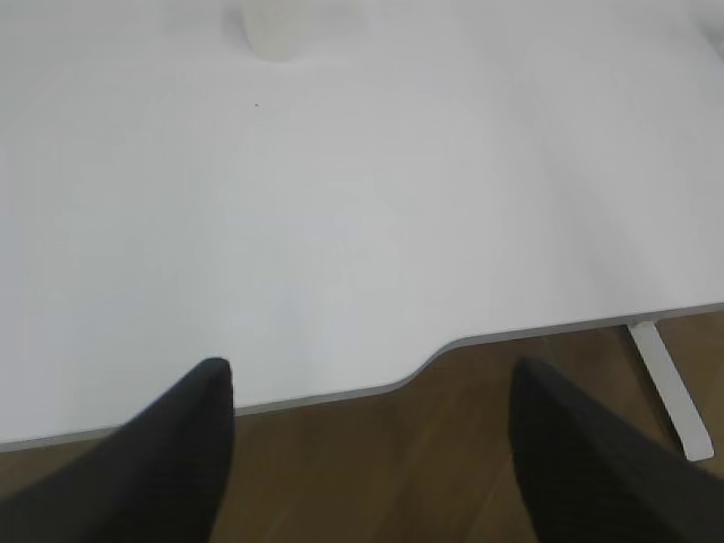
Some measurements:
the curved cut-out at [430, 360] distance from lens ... 38.0 centimeters.
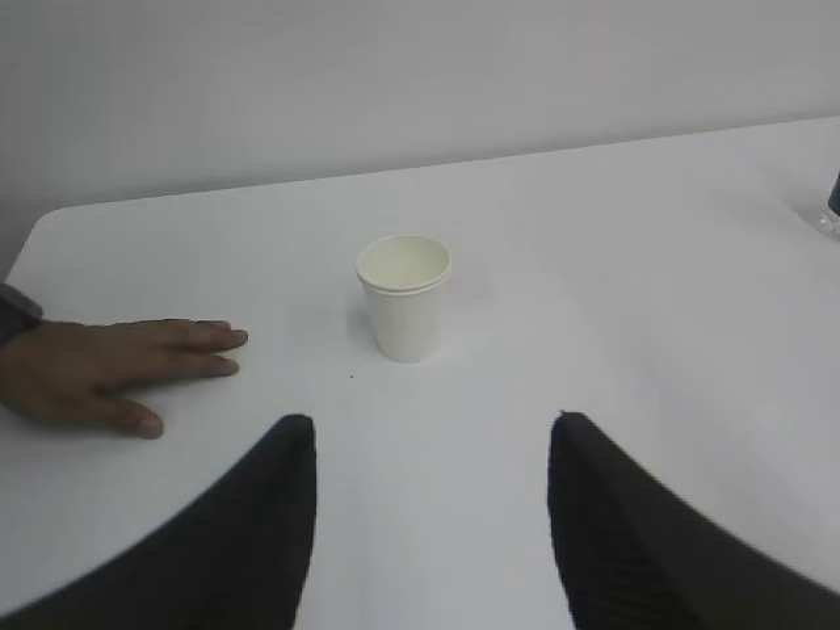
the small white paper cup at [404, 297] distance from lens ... 48.2 centimeters.
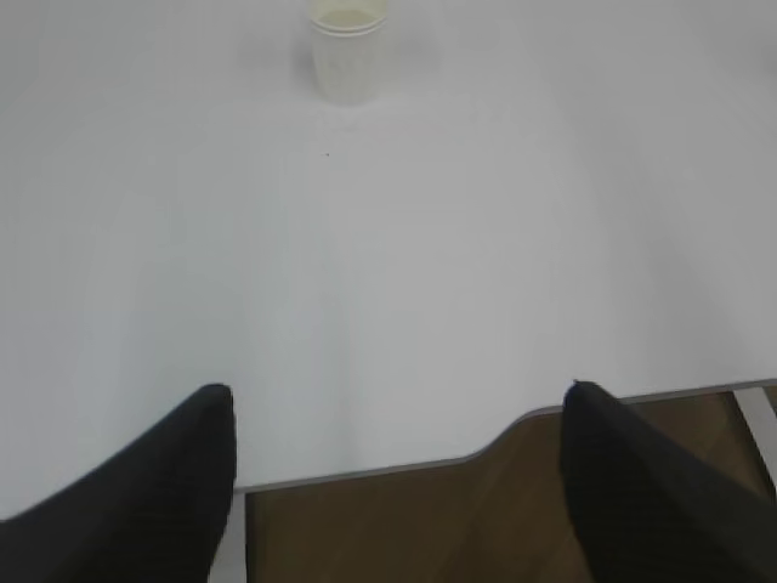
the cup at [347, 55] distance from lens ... 48.0 centimeters.
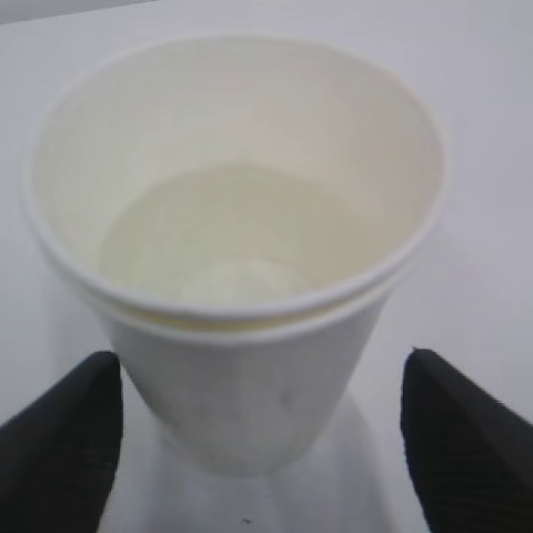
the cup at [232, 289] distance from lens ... 16.3 centimeters.
